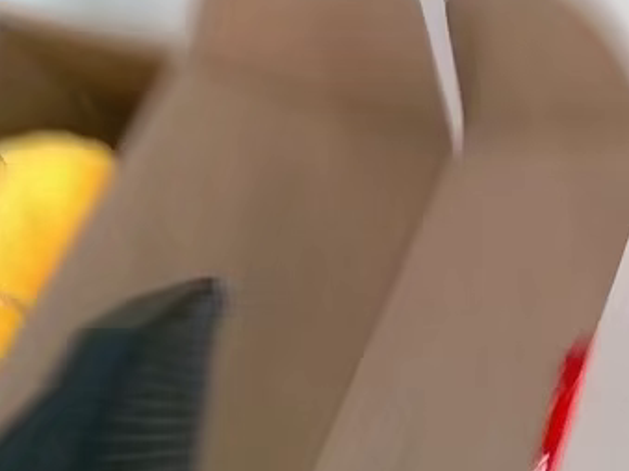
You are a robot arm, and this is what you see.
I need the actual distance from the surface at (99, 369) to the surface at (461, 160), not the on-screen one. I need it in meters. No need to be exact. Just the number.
0.17

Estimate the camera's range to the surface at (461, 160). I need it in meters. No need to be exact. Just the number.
0.22

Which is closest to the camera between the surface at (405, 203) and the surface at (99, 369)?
surface at (99, 369)

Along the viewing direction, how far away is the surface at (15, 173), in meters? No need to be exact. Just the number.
0.23

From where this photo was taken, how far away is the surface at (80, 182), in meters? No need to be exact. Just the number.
0.23

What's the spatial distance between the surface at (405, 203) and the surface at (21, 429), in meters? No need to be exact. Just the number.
0.17

